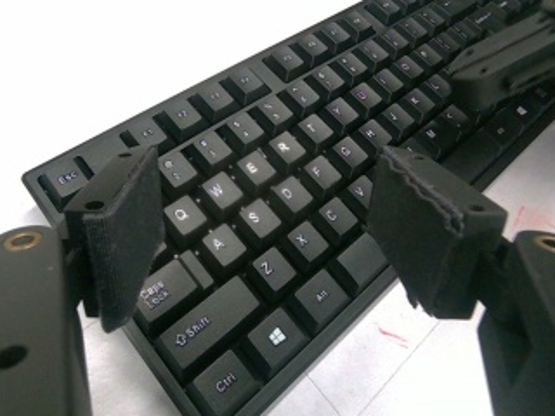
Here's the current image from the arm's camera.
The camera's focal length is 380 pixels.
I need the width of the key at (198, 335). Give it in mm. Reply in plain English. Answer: The physical width of the key at (198, 335) comes out to 16mm.
